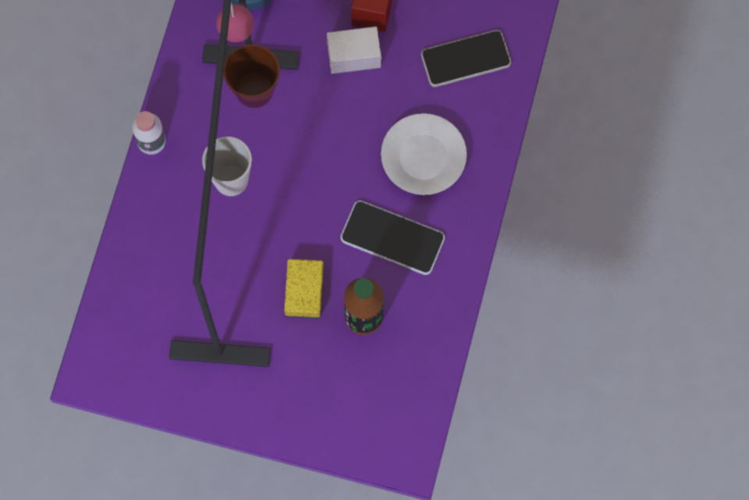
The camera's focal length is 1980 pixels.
Question: Determine whether the cup at (230, 166) is positioned at a distance of less than 6 m from the camera. Answer yes or no.
Answer: Yes

Question: The phone at (392, 237) — depth in meters? Number only.
Answer: 3.22

Question: I'd like the distance from the camera to the block at (353, 50). [meters] Number only.
Answer: 3.26

Question: Compare the depth of pixel (633, 37) and pixel (500, 215); which is closer to the camera?
Answer: pixel (500, 215)

Question: How far is the ball at (238, 23) from where the picture was taken in meters? Number only.
Answer: 2.96

Question: In this photo, does pixel (589, 351) lie less than 9.9 m from the point the shot was taken from? Answer yes or no.
Answer: Yes

Question: Is pixel (186, 348) less than 2 m away from where the picture was taken? Answer yes or no.
Answer: No

Question: what's the real distance the block at (353, 50) to the ball at (238, 23)
[meters] Number only.
Answer: 0.34

